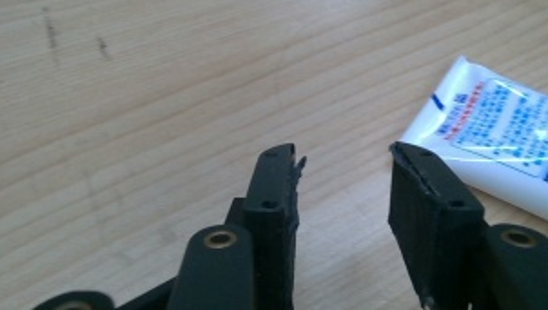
depth from camera for the spot at column 88, row 242
Answer in a sentence. That's 15cm.
Looking at this photo, is the spot at column 58, row 51 farther from the camera than the spot at column 325, row 184? True or false? True.
Given the spot at column 479, row 276 and the spot at column 113, row 22, return the one farther from the camera. Answer in a sentence. The spot at column 113, row 22 is the farther one.
Can you tell how far the spot at column 84, row 115 is from the camera? Answer in a sentence. The spot at column 84, row 115 sits about 17cm away.
Depth reading at the spot at column 534, row 26? Tell me briefly. Looks like 19cm.
How much is the distance from the spot at column 88, row 242 to the spot at column 84, row 115? Tell me briefly. Looks like 6cm.
Say how far the spot at column 58, row 51 is from the spot at column 113, row 22. Tell me briefly. About 3cm apart.
